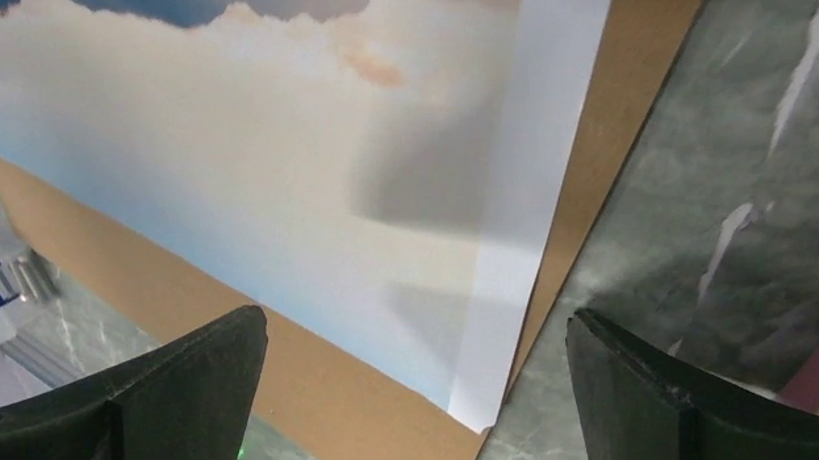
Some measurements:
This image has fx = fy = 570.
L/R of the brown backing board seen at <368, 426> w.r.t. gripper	left
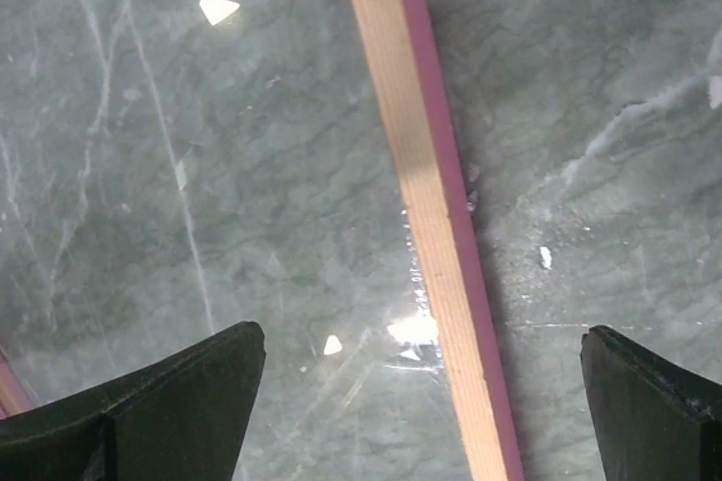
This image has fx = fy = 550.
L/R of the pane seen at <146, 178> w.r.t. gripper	left
